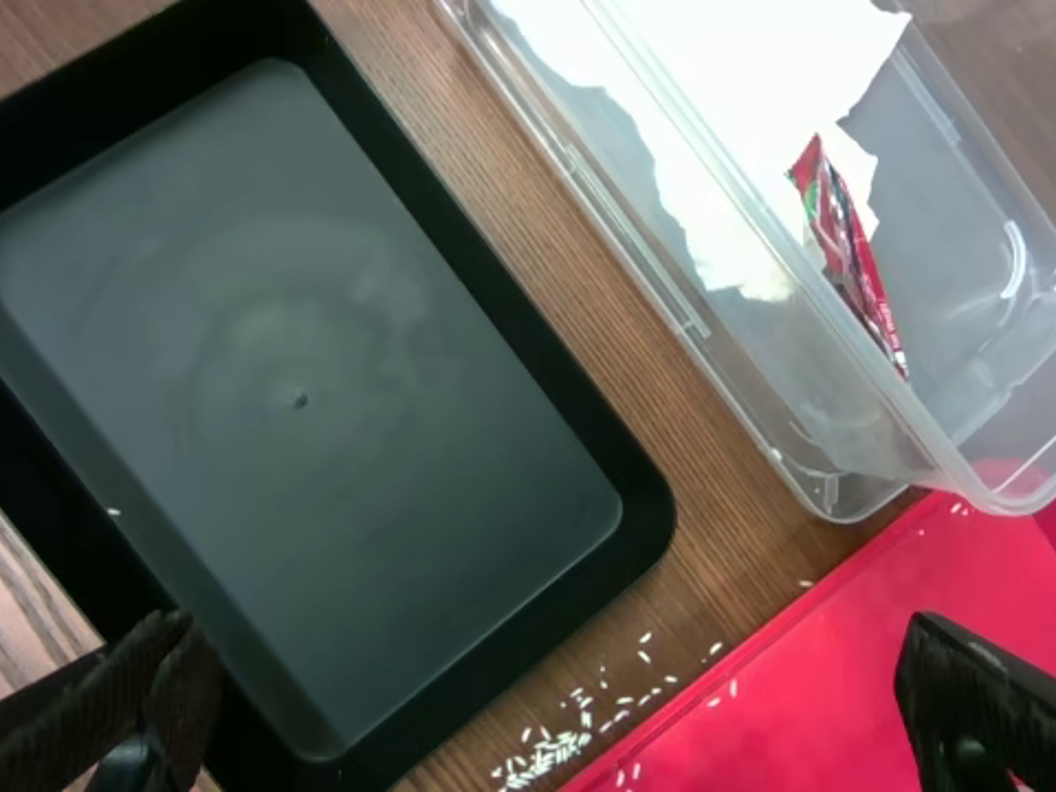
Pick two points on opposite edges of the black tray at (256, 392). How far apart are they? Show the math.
Actual size: about 28.3 cm
Opposite edges: (26, 91), (484, 702)
Size in pixels = sqrt((484 - 26)^2 + (702 - 91)^2) = 764 px
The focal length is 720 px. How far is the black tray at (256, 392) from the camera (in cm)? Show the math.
Depth = focal length * actual size / size in pixels = 720 * 28.3 / 764 = 26.7 cm
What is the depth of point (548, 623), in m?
0.297
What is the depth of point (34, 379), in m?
0.273
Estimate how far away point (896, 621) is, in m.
0.327
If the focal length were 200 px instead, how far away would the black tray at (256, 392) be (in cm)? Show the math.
Depth = focal length * actual size / size in pixels = 200 * 28.3 / 764 = 7.4 cm
